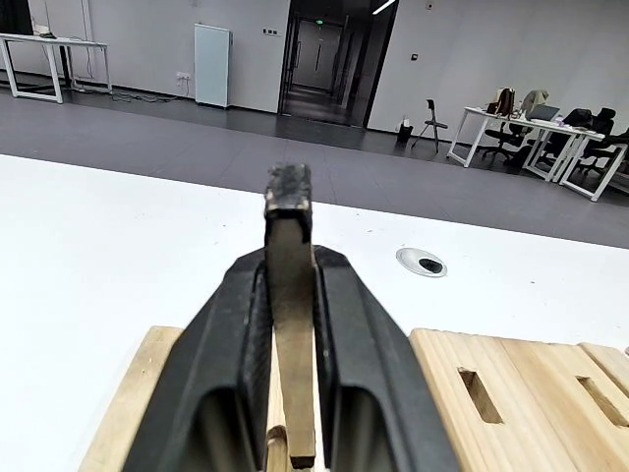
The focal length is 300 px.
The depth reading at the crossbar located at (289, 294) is 8 cm.
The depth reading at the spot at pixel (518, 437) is 16 cm.
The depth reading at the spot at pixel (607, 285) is 41 cm.
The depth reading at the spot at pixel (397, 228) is 46 cm.
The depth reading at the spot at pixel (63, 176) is 43 cm.
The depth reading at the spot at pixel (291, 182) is 8 cm.
